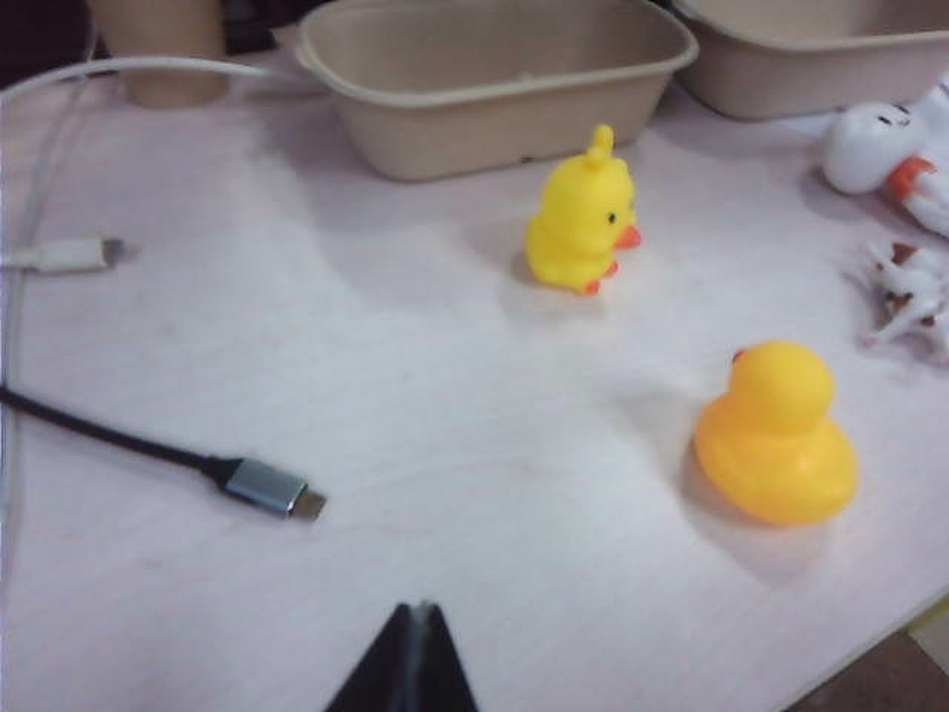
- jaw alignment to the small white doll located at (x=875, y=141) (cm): 18.1 right, 1.7 up
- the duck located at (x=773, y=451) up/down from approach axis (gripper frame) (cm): 3.6 down
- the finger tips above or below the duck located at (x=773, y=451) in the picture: below
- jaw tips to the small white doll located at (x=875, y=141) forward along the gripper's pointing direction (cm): 24.9
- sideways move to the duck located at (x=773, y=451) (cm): 8.9 right
